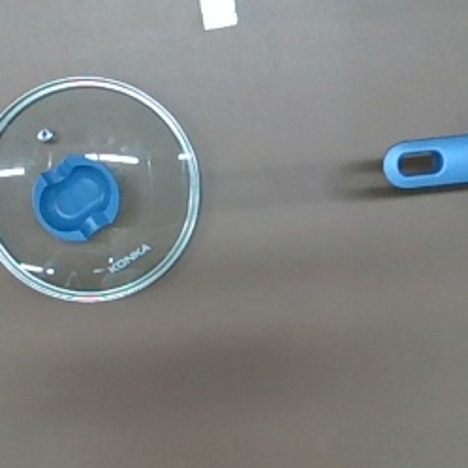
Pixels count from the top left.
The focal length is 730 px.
Query: which direction does the blue knob need to be dragged to reach the small white tag, right or left?
Result: right
Query: Would the blue knob turn out too wide for fingers spreading to 3.1 centimetres? Yes or no?
Result: yes
Query: To get to the small white tag, does the blue knob need to travel up or down in the frame?
Result: up
